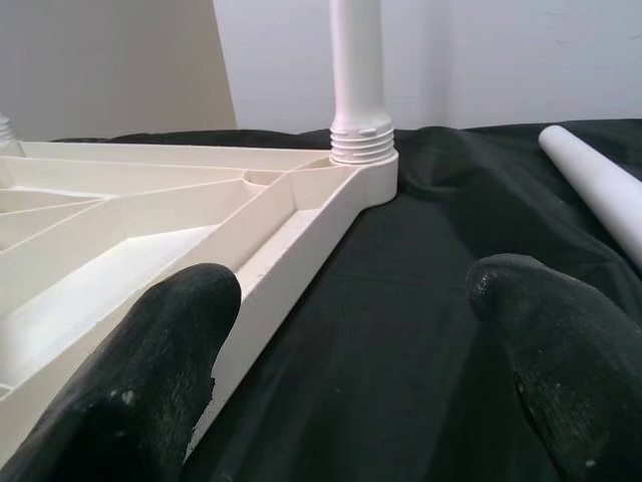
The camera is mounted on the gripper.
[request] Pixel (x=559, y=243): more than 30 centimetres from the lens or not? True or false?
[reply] false
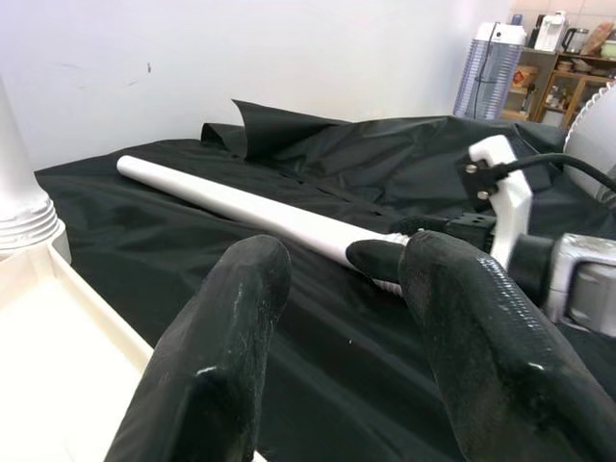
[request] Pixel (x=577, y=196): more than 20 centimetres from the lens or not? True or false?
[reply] true
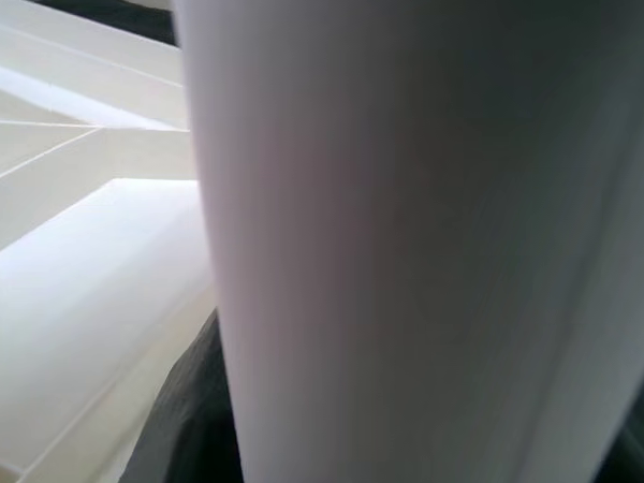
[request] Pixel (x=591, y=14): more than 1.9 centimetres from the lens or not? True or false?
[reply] true
